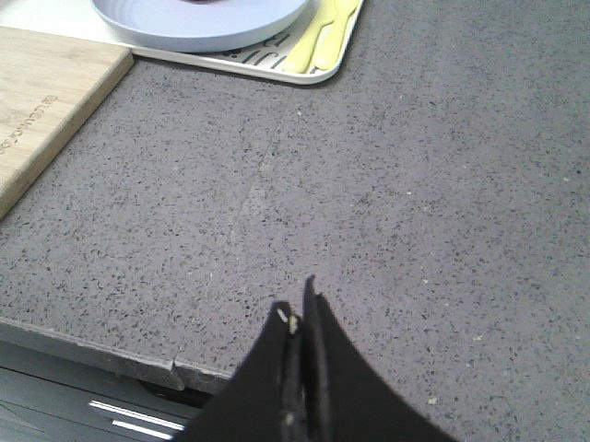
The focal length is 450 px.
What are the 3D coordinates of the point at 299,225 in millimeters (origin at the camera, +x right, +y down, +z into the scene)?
(5, 10, 311)

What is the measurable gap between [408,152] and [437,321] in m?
0.144

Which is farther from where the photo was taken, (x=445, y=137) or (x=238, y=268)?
(x=445, y=137)

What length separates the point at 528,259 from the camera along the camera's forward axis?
0.295 meters

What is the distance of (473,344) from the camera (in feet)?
0.847

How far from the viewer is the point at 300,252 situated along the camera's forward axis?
297 mm

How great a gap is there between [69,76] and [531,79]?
16.24 inches

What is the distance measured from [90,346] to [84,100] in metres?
0.212

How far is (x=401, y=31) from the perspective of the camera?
1.549ft

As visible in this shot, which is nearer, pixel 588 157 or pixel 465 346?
pixel 465 346

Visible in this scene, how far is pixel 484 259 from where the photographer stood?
29.4cm

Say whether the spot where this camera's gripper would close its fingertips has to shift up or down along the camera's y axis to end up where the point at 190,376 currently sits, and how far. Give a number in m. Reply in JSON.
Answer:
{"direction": "down", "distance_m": 0.060}

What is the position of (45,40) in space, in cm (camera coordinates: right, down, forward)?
(-23.2, -16.0, 43.1)

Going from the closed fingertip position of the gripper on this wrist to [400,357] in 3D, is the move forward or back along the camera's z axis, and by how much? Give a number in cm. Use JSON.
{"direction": "forward", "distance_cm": 13.6}

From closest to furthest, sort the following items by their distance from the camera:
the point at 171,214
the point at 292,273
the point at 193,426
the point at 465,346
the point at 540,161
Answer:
the point at 193,426
the point at 465,346
the point at 292,273
the point at 171,214
the point at 540,161

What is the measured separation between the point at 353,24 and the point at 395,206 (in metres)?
0.226

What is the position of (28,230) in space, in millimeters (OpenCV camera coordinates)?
(-178, 14, 309)

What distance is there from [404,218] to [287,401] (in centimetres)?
25.7

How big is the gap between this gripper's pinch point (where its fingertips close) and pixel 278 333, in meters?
0.025

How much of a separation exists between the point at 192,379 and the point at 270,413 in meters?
0.206

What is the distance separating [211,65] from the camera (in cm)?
41.6

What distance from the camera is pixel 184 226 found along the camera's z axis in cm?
31.1

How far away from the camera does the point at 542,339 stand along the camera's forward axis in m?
0.261

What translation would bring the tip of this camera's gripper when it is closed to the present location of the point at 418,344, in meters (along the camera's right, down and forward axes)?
(0.069, 0.044, 0.141)

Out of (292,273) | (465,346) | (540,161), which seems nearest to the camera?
(465,346)

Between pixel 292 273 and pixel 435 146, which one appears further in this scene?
pixel 435 146

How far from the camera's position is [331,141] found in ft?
1.199
